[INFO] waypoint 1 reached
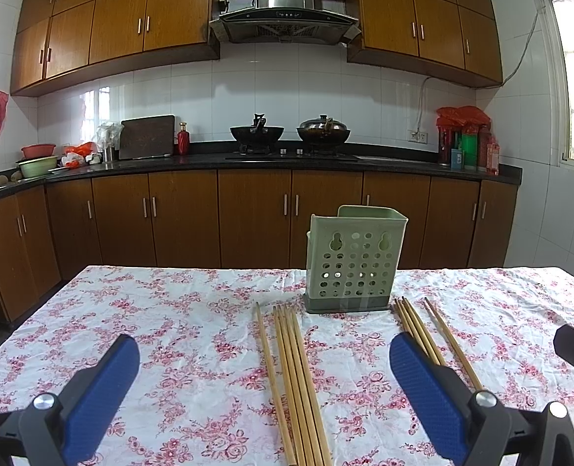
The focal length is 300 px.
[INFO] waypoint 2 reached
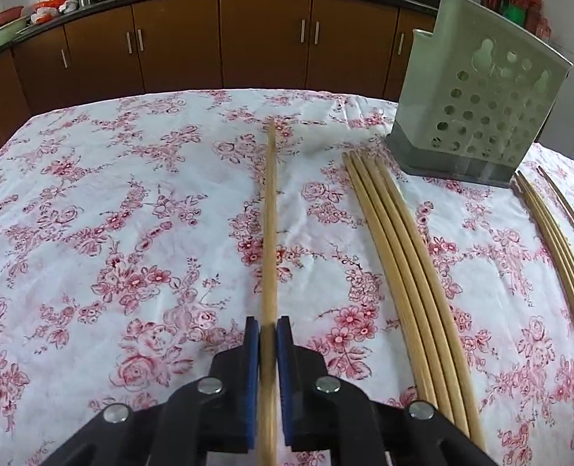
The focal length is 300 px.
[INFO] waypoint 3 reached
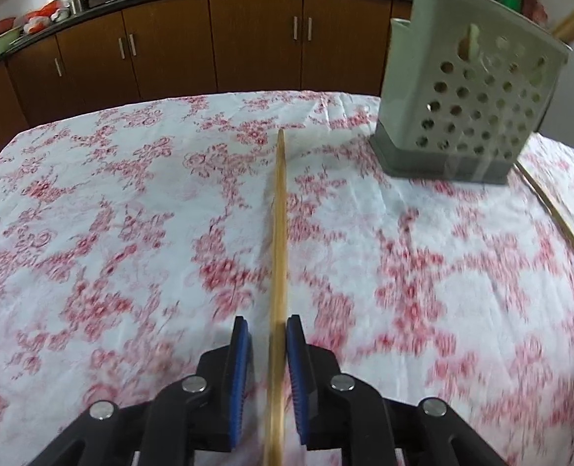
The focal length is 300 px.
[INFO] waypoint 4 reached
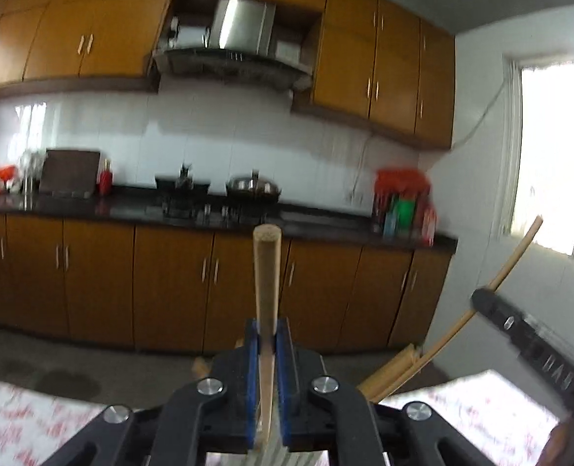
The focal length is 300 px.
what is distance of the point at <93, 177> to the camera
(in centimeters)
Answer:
152 centimeters
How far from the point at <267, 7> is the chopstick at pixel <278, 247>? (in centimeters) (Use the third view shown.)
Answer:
119 centimeters
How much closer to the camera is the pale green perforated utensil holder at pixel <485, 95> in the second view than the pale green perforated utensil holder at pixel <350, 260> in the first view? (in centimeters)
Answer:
23 centimeters
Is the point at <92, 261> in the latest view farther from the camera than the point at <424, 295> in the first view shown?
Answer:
yep
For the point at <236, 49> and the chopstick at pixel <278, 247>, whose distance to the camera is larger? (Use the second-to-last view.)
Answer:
the point at <236, 49>
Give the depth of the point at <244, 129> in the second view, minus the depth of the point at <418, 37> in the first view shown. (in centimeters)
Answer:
-121 centimeters
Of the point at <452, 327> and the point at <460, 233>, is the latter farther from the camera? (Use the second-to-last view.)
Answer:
yep
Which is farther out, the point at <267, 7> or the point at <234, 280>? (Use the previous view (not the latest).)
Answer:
the point at <267, 7>
